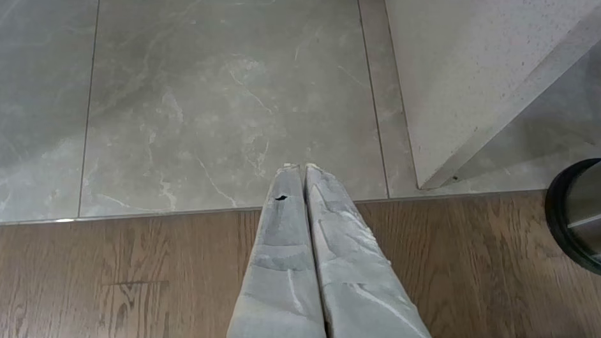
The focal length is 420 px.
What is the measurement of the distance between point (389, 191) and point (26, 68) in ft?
2.760

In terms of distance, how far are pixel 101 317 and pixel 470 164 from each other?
0.772 m

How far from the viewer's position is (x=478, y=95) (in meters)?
0.589

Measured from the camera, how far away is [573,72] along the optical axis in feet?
3.143

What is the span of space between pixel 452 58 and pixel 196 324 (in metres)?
0.612

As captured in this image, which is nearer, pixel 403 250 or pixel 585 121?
pixel 403 250

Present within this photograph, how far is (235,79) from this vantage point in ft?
3.014

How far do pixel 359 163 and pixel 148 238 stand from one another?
44.3 cm

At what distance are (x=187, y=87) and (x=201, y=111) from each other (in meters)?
0.071

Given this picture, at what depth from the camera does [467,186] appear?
0.848 meters

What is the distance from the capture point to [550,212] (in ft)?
2.683

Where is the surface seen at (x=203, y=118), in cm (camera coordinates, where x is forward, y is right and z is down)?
(87.8, -20.7, -10.6)

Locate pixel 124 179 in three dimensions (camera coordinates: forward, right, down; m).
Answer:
(0.813, -0.356, 0.022)

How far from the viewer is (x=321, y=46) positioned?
96.3 centimetres

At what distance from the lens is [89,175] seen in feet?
2.663

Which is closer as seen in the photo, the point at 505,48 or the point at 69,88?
the point at 505,48

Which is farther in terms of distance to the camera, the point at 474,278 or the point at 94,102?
the point at 94,102

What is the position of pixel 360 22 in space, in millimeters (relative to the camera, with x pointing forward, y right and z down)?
(994, 134, -334)

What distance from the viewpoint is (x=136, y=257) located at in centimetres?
75.4

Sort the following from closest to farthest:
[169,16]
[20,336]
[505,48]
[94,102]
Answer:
[505,48], [20,336], [94,102], [169,16]

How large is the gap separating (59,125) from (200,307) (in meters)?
0.495

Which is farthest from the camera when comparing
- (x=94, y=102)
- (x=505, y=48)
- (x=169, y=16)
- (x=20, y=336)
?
(x=169, y=16)

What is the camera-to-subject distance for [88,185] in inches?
31.66
